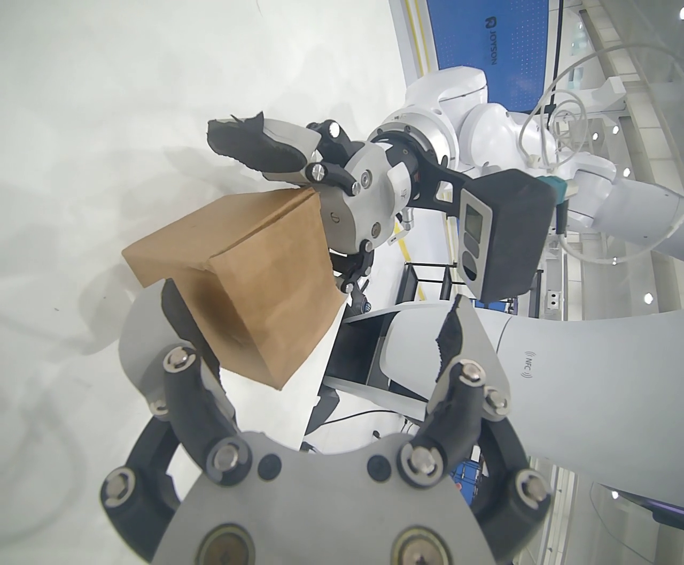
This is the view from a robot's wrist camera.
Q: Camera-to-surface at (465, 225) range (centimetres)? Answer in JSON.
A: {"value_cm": 14.3}
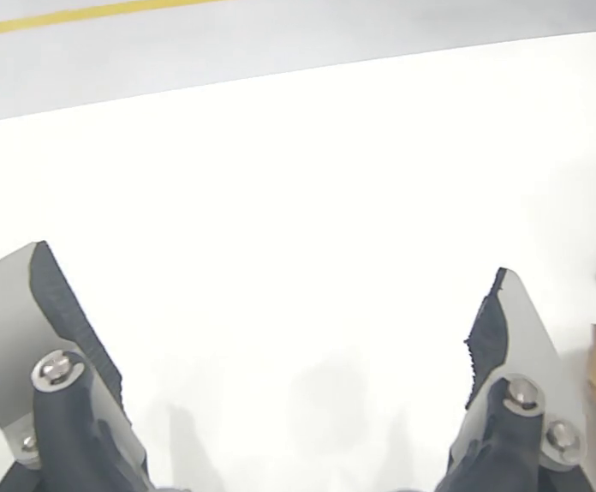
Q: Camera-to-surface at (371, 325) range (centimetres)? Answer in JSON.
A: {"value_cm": 25.3}
